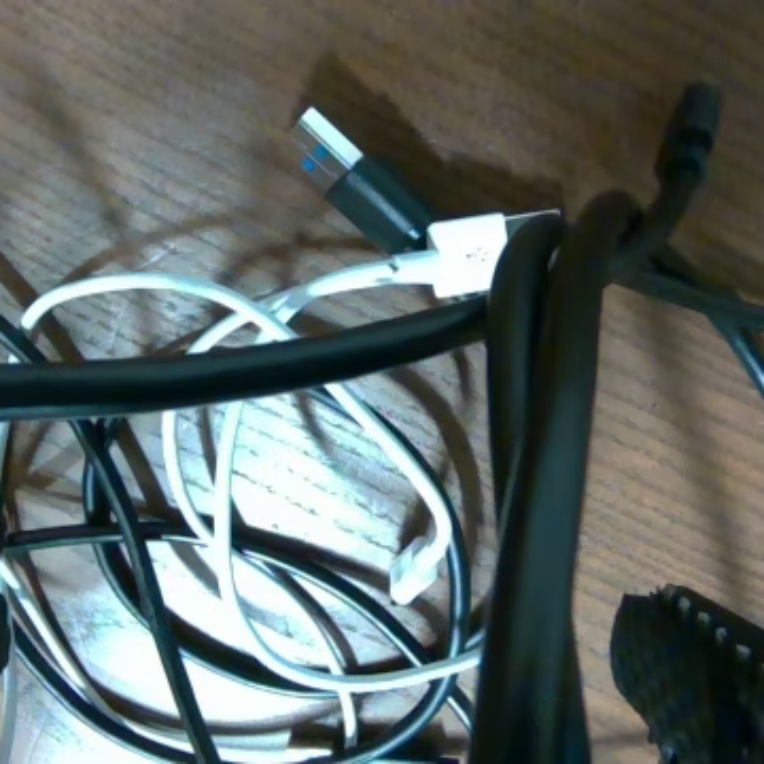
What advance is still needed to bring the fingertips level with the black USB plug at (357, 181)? 5.8 cm
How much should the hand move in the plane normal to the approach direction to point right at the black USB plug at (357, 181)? right by 0.9 cm and up by 5.0 cm
